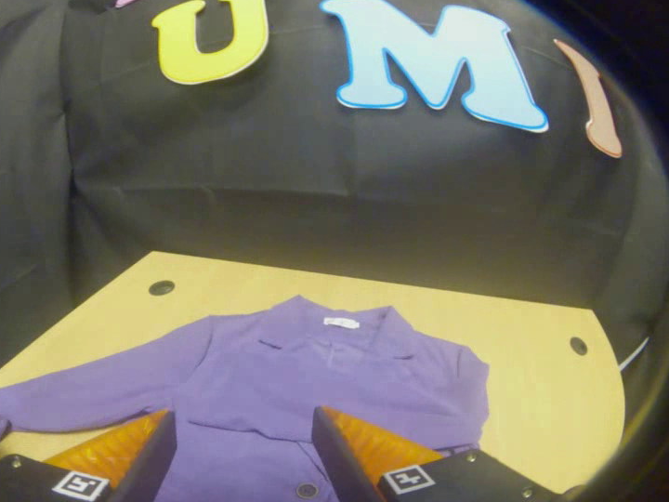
Q1. Of point [329, 88] and point [85, 187], which is a longer way from the camera?
Options: point [85, 187] | point [329, 88]
A1. point [85, 187]

Q2. Is distance camera to point [232, 76] smaller than 0.3 meters?
Options: Yes | No
A2. No

Q3. Relative to the camera, is point [19, 306] farther off than point [428, 178]?
Options: Yes | No
A3. Yes

Q4. So how far is point [85, 187] from point [329, 88]?
Options: 2.089 meters | 1.241 meters | 0.738 meters | 3.515 meters
A4. 0.738 meters

Q5. Judge whether point [299, 336] lies more than 0.2 meters away from the camera.
Options: Yes | No
A5. Yes

Q6. what is distance of point [396, 138] to the camera
Options: 0.655 meters | 0.449 meters
A6. 0.449 meters

Q7. Say how far point [19, 306] is from point [396, 138].
Options: 1.204 meters | 2.126 meters | 0.386 meters | 0.682 meters
A7. 1.204 meters

